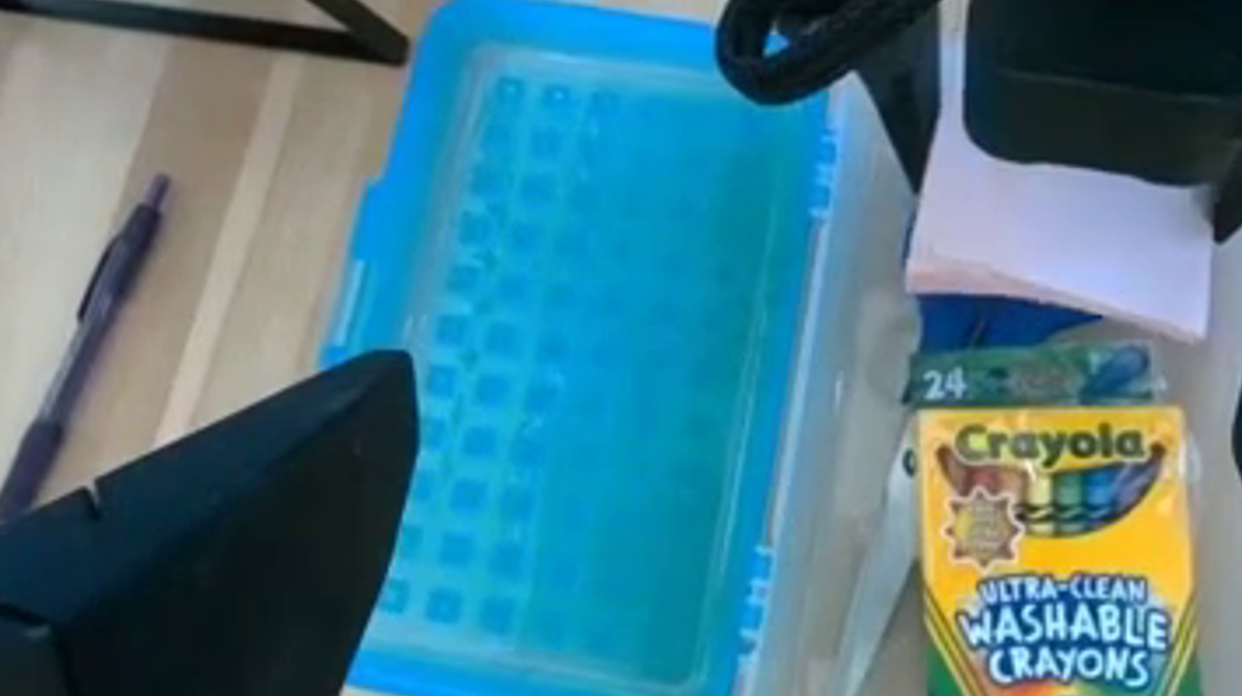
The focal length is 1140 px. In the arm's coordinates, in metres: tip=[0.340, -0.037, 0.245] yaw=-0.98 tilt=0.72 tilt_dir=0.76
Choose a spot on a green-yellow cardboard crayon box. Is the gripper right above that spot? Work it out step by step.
Green-yellow cardboard crayon box: at (1058, 589)
Going straight down, the gripper lands at: (880, 576)
Gap right in the image ≈ 0.047 m
Gap up in the image ≈ -0.005 m
Image right, in the arm's axes = (cos(yaw), sin(yaw)) = (cos(-0.98), sin(-0.98)) = (0.557, -0.830)
Image up, in the arm's axes = (-sin(yaw), cos(yaw)) = (0.830, 0.557)
Move = gap right × image right + gap up × image up = 0.047 × (0.557, -0.830) + (-0.005) × (0.830, 0.557) = (0.022, -0.042) m
New position = tip + move = (0.340, -0.037) + (0.022, -0.042) = (0.362, -0.079) m
Length of the move = √(0.022² + (-0.042)²) = 0.047 m
Lined up (within 0.02 m)? 0.047 ≥ 0.02, so no
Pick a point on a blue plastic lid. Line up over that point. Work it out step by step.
Blue plastic lid: at (565, 400)
Going straight down, the gripper lands at: (880, 576)
Gap right in the image ≈ -0.099 m
Gap up in the image ≈ 0.057 m
Image right, in the arm's axes = (cos(yaw), sin(yaw)) = (cos(-0.98), sin(-0.98)) = (0.557, -0.830)
Image up, in the arm's axes = (-sin(yaw), cos(yaw)) = (0.830, 0.557)
Move = gap right × image right + gap up × image up = -0.099 × (0.557, -0.830) + 0.057 × (0.830, 0.557) = (-0.008, 0.114) m
New position = tip + move = (0.340, -0.037) + (-0.008, 0.114) = (0.332, 0.077) m
Length of the move = √((-0.008)² + 0.114²) = 0.114 m
Lined up already (within 0.02 m)? 0.114 ≥ 0.02, so no
